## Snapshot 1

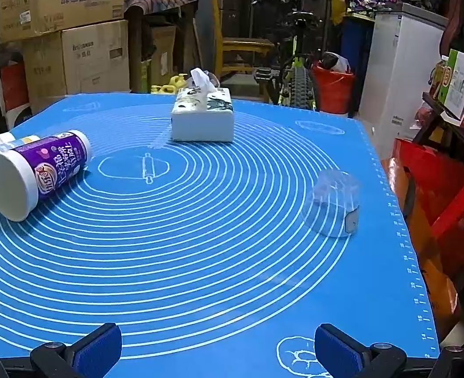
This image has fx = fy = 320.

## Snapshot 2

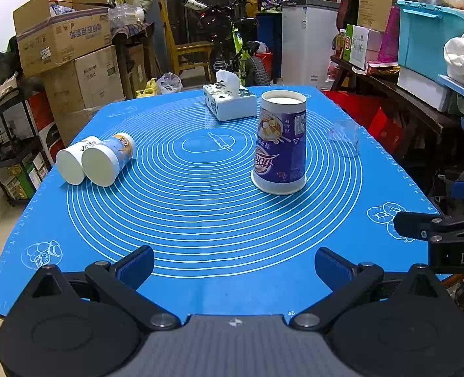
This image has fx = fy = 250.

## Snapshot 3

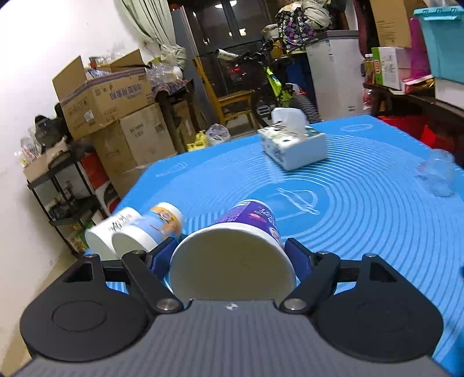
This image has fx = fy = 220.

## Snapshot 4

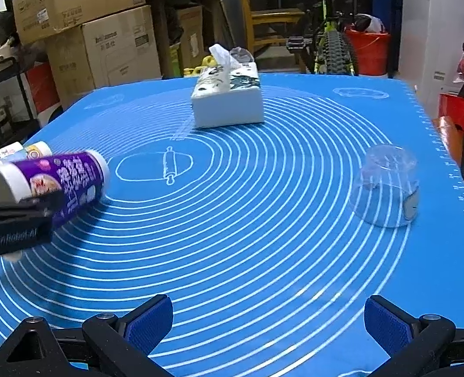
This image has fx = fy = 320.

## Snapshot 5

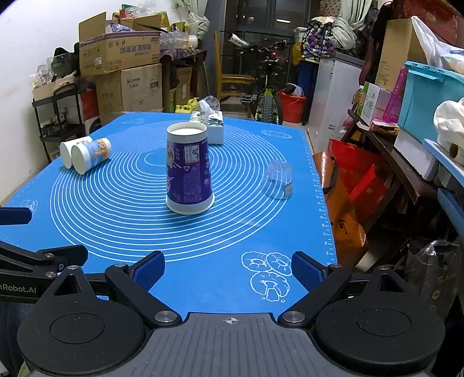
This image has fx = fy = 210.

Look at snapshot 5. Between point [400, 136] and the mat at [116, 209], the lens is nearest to the mat at [116, 209].
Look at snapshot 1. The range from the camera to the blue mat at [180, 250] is 28.1 cm.
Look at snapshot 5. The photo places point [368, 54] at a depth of 83.5 cm.
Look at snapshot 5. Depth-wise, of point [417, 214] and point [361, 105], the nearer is point [417, 214].
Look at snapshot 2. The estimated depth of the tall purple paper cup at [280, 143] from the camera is 28.3 cm.
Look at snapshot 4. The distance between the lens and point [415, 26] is 127.2 cm.
